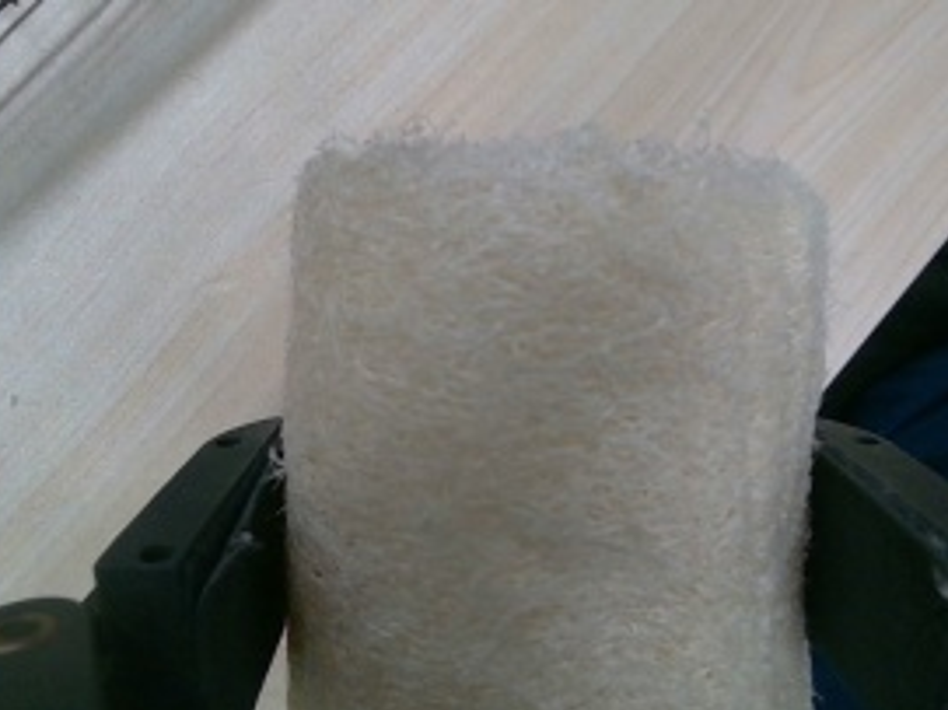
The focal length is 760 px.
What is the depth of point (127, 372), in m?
0.167
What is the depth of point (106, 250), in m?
0.161
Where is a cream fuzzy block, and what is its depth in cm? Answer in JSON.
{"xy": [554, 379], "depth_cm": 7.1}
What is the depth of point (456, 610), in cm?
7.5
